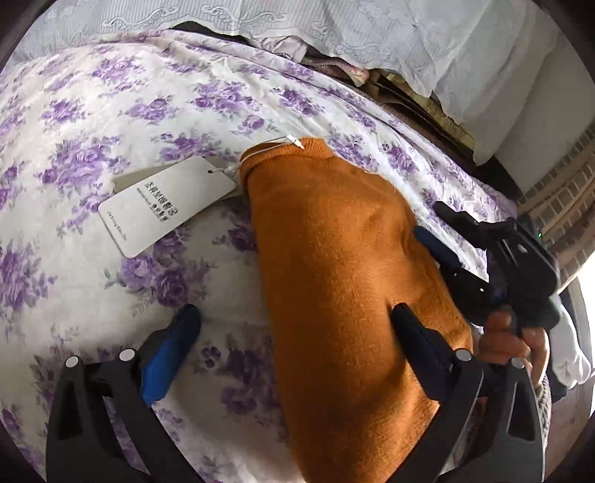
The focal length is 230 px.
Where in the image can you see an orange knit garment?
(345, 282)

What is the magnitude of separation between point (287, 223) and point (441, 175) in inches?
14.13

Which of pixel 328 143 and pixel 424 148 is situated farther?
pixel 424 148

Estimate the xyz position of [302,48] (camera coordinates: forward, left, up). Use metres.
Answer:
(0.350, -0.017, 0.414)

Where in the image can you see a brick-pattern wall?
[558,200]

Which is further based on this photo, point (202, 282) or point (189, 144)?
point (189, 144)

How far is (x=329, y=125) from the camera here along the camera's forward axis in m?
0.25

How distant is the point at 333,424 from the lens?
6.6cm

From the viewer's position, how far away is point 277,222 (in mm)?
113

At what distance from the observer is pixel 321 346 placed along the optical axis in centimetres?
8.2

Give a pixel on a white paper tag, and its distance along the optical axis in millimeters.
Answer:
[167, 207], 125 millimeters

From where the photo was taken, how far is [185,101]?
0.598 feet

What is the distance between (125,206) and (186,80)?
186 millimetres

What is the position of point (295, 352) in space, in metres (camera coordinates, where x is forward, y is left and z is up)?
(0.086, 0.000, -0.044)

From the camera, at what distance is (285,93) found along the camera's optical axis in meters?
0.24

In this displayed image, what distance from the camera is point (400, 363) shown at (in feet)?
0.28

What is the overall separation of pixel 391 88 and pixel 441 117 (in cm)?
18.2

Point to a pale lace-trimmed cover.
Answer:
[372,33]

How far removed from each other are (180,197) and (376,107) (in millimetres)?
309

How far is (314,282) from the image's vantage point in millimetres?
94

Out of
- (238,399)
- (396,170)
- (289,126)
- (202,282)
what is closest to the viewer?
(238,399)
